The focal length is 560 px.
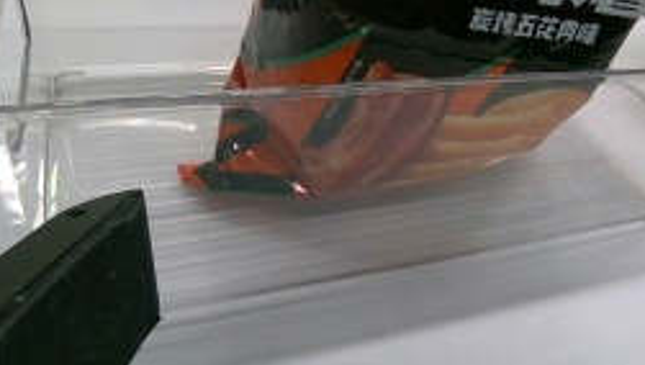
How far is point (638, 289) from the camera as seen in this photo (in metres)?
0.202

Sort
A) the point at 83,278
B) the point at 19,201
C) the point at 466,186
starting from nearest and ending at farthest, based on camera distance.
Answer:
the point at 83,278 → the point at 19,201 → the point at 466,186

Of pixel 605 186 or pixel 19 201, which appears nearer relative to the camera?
pixel 19 201

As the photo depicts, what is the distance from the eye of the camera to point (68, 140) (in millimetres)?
134

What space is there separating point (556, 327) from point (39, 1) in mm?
247

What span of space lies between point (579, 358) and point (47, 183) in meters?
0.166

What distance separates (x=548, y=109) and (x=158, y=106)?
0.116m

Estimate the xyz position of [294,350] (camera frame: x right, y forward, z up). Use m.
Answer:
(-0.008, 0.169, -0.051)

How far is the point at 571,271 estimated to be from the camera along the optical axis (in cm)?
20.7

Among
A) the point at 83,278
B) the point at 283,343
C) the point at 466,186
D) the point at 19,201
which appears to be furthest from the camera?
the point at 466,186

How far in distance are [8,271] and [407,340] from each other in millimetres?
130

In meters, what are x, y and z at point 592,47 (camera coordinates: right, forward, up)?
(0.082, 0.163, 0.041)

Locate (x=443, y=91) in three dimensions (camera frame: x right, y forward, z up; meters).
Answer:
(0.034, 0.155, 0.026)

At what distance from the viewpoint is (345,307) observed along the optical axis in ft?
0.601

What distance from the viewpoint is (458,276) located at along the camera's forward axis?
19.9 cm

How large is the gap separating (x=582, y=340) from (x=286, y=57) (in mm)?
135

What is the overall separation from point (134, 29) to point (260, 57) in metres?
0.136

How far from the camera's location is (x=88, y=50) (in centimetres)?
27.9

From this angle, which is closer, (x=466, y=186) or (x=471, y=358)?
(x=471, y=358)

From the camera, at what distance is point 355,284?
192 millimetres

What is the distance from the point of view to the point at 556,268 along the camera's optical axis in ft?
0.678

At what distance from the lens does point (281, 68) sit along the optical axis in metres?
0.166

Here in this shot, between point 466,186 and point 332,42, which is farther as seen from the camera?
point 466,186
